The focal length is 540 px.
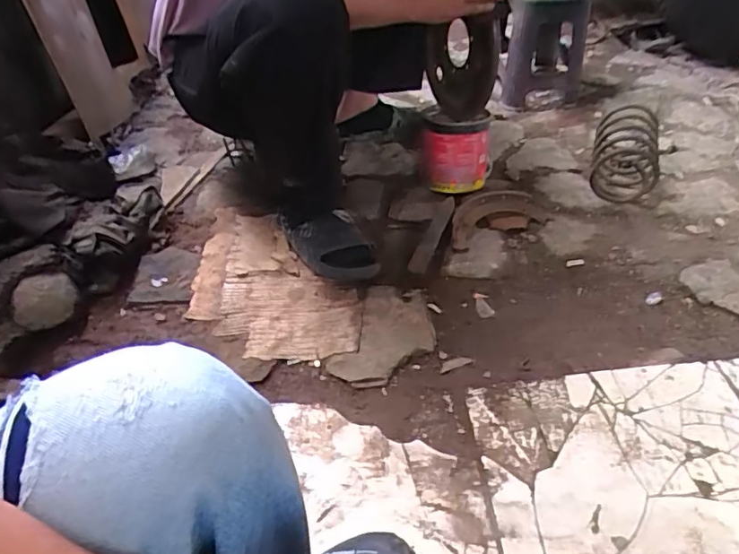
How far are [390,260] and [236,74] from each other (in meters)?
0.469

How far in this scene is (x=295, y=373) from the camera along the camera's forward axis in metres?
0.871

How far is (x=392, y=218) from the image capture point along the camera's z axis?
1143 mm

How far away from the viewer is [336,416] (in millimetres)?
810

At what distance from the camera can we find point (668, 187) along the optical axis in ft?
3.767

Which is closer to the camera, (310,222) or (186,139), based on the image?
(310,222)

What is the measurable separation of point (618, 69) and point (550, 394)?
125.0 centimetres

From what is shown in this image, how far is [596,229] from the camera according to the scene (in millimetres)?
1063

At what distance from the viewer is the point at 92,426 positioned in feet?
0.821

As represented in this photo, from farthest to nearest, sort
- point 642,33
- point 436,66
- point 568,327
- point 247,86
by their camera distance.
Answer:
point 642,33
point 436,66
point 568,327
point 247,86

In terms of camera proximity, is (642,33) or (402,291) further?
(642,33)

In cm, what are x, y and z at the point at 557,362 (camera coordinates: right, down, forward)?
(29.6, 13.5, 84.7)

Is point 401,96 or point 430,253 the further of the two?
point 401,96

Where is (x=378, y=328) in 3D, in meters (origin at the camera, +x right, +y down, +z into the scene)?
(0.016, 0.085, 0.898)

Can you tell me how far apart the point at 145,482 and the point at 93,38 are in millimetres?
1329

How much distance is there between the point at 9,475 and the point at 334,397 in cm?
60.9

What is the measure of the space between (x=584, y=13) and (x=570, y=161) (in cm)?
36.6

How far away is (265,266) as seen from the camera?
1.006 meters

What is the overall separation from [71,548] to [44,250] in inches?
32.14

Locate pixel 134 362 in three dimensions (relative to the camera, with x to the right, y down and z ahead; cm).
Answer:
(-11.8, 4.3, 27.7)

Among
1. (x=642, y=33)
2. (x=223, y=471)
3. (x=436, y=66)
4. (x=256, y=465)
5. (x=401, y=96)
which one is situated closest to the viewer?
(x=223, y=471)

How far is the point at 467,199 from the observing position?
3.764ft

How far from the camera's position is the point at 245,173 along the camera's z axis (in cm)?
122.5
